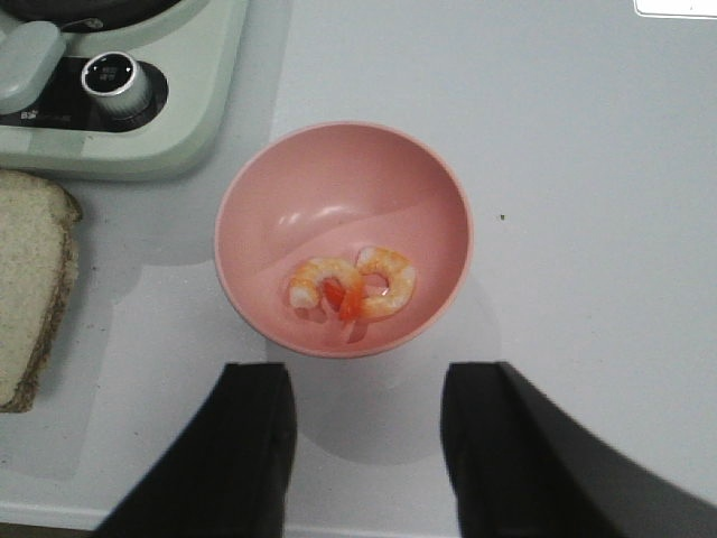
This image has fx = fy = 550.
Input: Tell me: the spot at pixel (696, 84) or the spot at pixel (459, 352), which is nearer the camera?
Output: The spot at pixel (459, 352)
Input: Tell me: the spot at pixel (347, 293) or the spot at pixel (576, 36), which is nearer the camera?
Output: The spot at pixel (347, 293)
Input: Distance from camera to the spot at pixel (525, 340): does it exceed 10 cm? True or false?
Output: True
Input: How far does the camera sit from the spot at pixel (29, 201)?
Output: Approx. 32.7 cm
